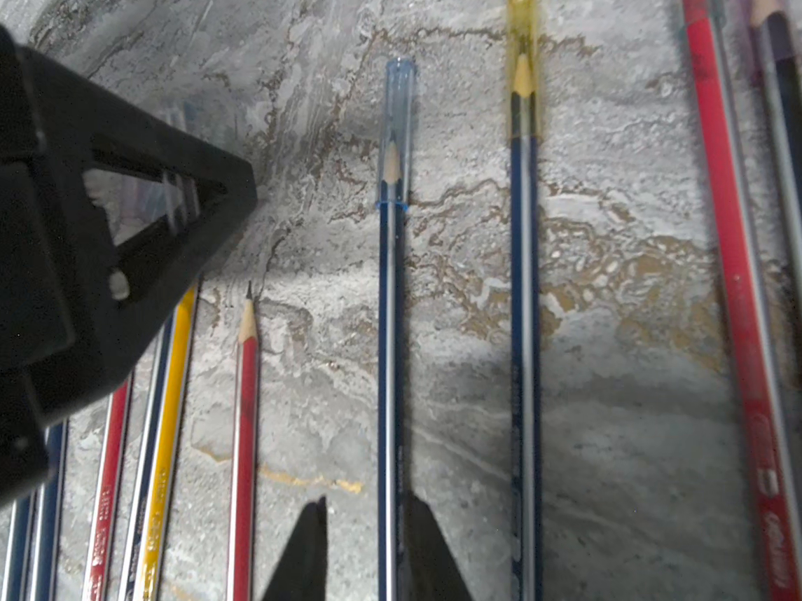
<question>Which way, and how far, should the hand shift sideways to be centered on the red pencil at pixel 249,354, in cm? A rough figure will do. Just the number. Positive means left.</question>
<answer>+4</answer>
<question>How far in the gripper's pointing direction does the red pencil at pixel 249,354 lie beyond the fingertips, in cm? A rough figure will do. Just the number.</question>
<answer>7</answer>
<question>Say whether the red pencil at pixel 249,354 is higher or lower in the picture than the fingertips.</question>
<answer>higher</answer>
